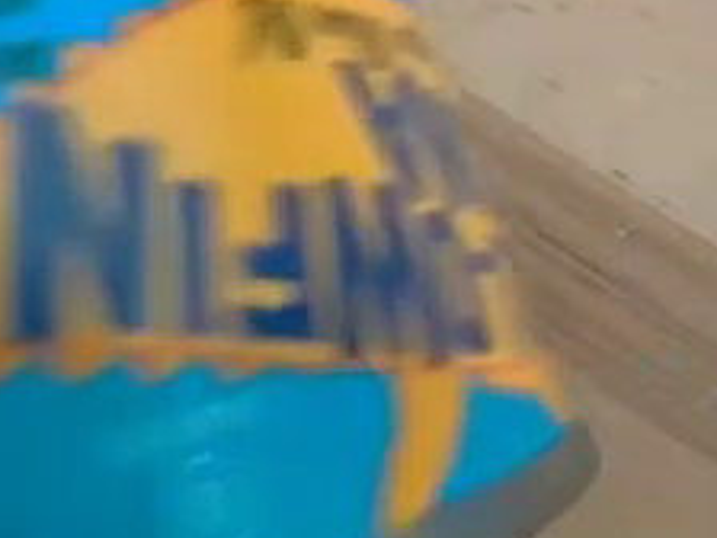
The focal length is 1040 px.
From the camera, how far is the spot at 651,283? 11 centimeters.
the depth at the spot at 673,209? 11 centimeters.
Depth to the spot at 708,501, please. 11 centimeters.
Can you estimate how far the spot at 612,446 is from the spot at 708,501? 1 centimeter.
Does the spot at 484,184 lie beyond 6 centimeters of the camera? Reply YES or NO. YES.
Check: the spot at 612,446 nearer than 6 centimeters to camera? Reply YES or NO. NO.
